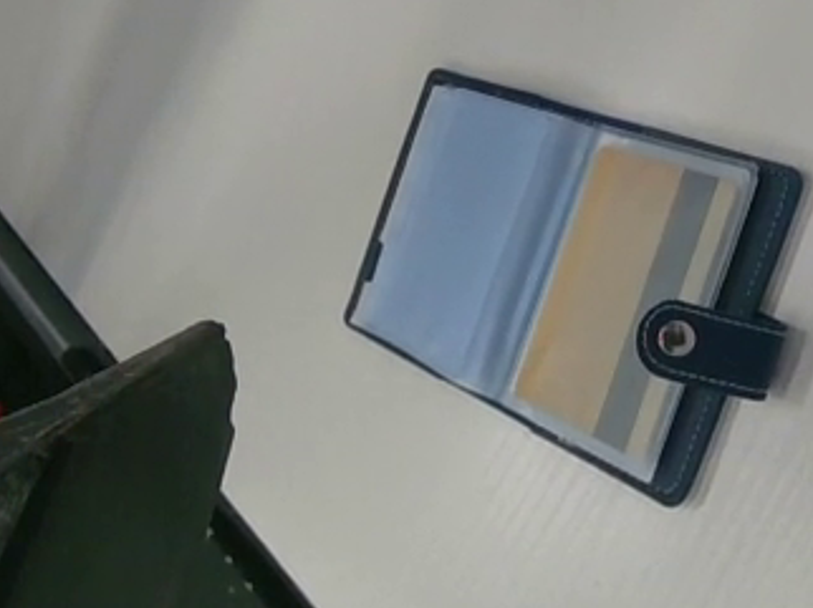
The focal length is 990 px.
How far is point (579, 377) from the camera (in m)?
0.305
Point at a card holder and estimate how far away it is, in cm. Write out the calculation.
Pixel: (571, 263)
Endpoints: (530, 424), (635, 124)
Span in pixels = √((635 - 530)² + (424 - 124)²) = 318 px
Real span ≈ 10.1 cm
Depth = focal length × real span / span in pixels = 990 × 10.1 / 318 = 31.4 cm
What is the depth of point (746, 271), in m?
0.283
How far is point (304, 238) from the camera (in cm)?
40.4
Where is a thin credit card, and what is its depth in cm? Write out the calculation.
Pixel: (655, 223)
Endpoints: (579, 434), (681, 152)
Span in pixels = √((681 - 579)² + (434 - 152)²) = 300 px
Real span ≈ 9.1 cm
Depth = focal length × real span / span in pixels = 990 × 9.1 / 300 = 30.0 cm
